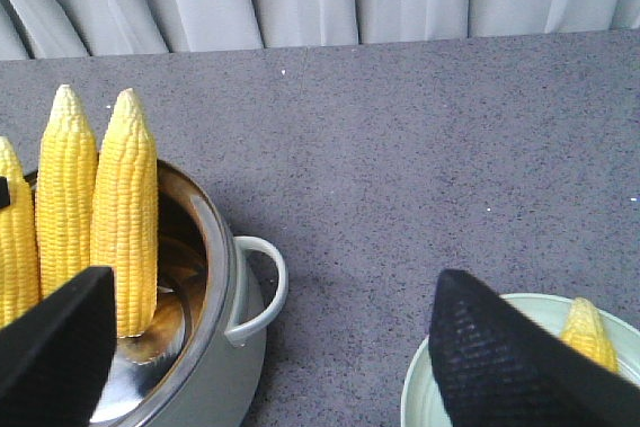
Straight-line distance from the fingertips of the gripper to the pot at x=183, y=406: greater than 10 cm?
yes
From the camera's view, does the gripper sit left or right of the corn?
right
